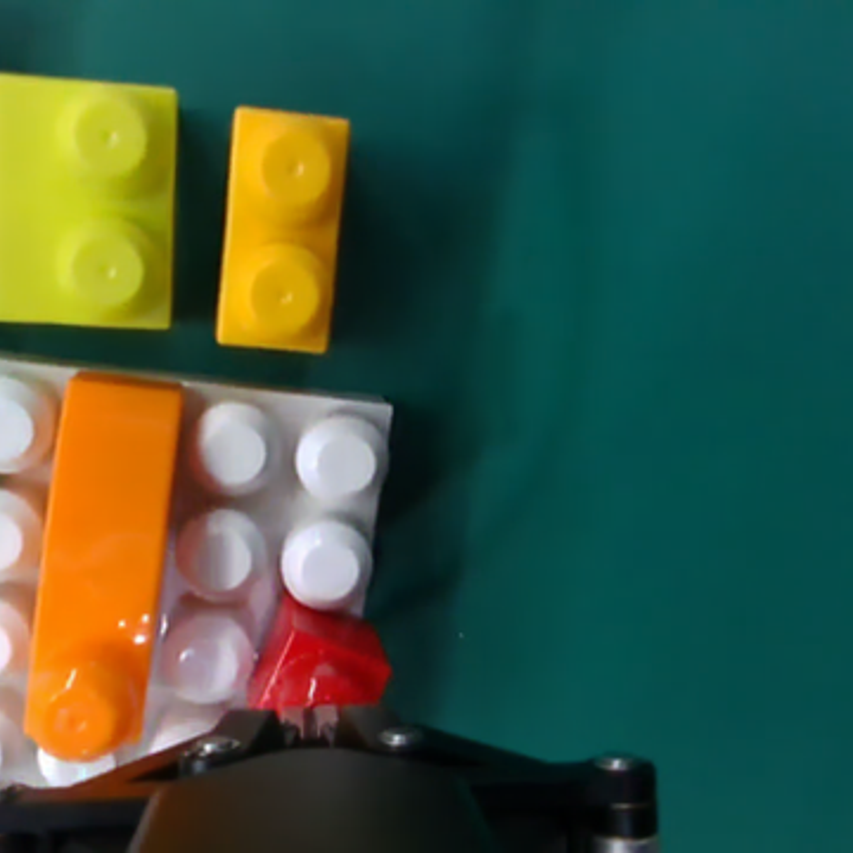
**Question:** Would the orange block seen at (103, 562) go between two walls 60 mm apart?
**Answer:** yep

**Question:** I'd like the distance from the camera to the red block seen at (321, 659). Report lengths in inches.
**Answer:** The red block seen at (321, 659) sits about 11.8 in away.

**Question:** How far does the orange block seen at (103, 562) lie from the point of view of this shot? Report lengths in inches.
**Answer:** I'd estimate 11.4 in.

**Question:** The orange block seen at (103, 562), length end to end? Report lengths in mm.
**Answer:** Around 102 mm, longest side.

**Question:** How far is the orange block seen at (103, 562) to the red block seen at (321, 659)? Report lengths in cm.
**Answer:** It comes to 6.6 cm.

